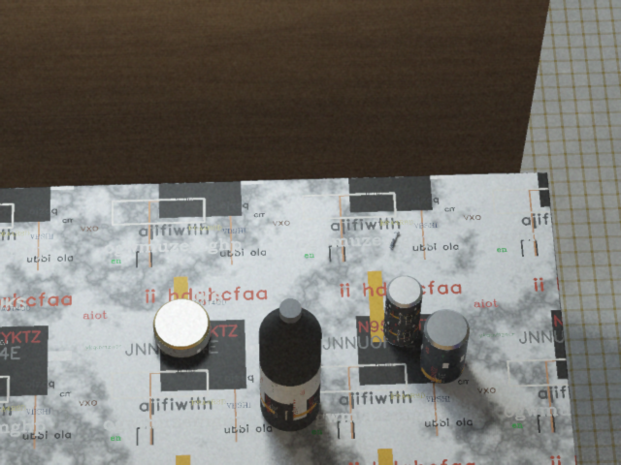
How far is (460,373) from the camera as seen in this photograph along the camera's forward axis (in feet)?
11.341

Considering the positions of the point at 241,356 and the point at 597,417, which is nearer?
the point at 241,356

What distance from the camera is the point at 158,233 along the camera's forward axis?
3582mm

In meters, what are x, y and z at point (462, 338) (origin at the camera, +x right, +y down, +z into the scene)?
(0.218, 0.153, 3.364)

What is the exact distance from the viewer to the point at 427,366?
3432 mm

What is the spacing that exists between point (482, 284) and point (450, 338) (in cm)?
20.4

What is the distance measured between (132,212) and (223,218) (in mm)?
141

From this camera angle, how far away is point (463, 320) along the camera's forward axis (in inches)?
133.00

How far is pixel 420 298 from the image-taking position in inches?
133.25

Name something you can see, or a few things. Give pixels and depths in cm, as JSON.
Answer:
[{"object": "can", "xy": [181, 327], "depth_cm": 346.5}]

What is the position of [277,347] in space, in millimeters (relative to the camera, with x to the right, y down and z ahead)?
(-45, 158, 3211)

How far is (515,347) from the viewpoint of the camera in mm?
3494

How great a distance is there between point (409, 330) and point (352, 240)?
8.01 inches

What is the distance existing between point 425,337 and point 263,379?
9.66 inches

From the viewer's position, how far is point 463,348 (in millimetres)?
3379

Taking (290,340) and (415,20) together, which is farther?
(415,20)

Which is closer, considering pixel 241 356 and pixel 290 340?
pixel 290 340

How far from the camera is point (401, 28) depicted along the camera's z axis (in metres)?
3.682
